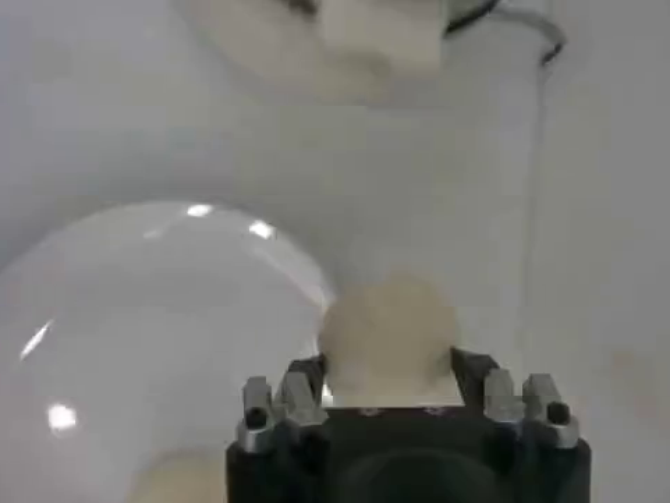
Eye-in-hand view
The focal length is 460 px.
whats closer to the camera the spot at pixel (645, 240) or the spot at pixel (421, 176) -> The spot at pixel (645, 240)
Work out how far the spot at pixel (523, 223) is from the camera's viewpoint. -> 523 millimetres
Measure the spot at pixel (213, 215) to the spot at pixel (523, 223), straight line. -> 349 millimetres
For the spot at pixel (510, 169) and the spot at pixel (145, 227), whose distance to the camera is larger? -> The spot at pixel (510, 169)
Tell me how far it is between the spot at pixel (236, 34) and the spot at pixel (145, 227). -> 172 millimetres
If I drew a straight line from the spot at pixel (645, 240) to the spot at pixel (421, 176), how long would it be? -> 223 millimetres
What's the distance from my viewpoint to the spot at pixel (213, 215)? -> 393 millimetres
